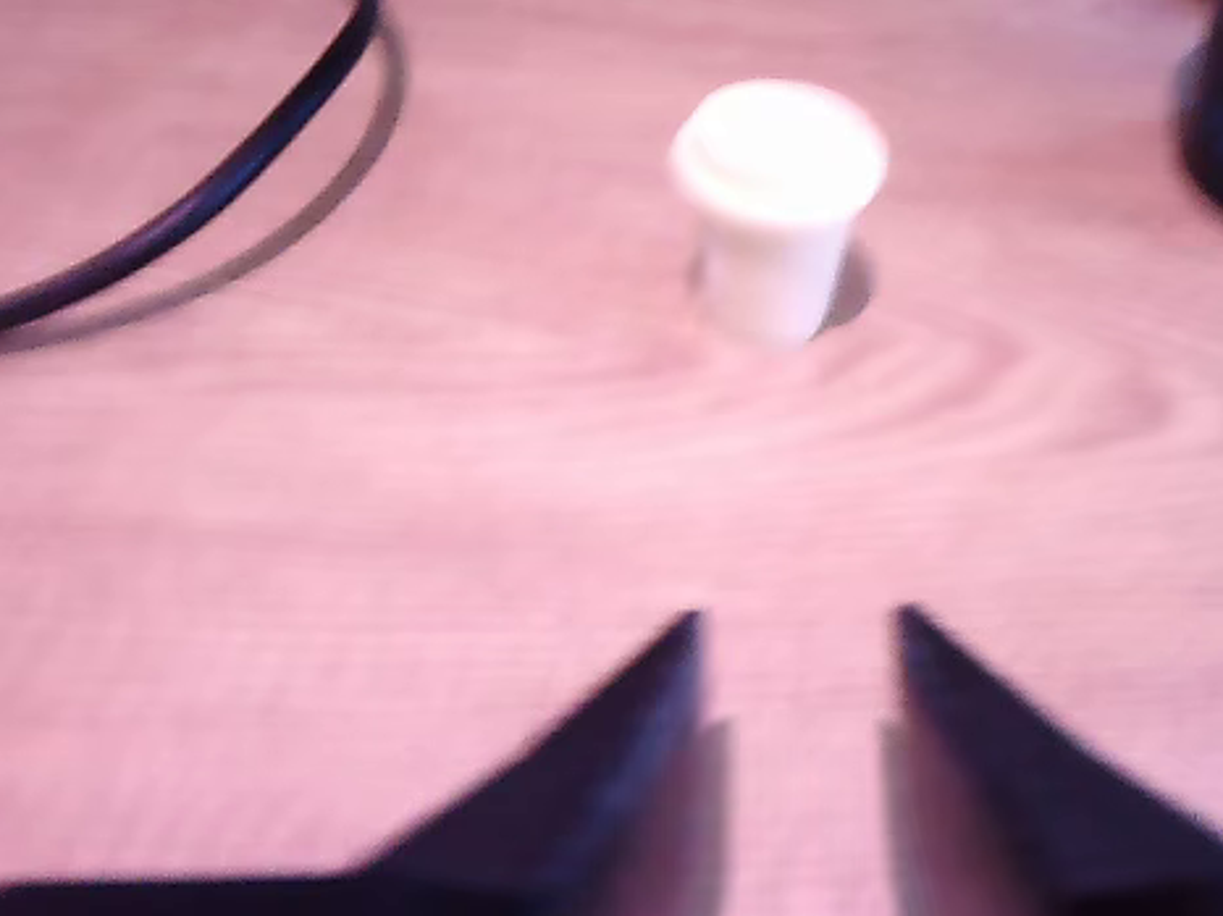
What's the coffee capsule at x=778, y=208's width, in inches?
1.2 in
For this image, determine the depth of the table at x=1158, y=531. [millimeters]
205 mm
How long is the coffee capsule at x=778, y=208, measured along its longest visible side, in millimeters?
49 mm
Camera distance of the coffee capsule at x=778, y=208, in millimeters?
203 mm
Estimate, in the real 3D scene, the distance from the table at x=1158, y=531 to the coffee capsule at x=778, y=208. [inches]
3.4 in
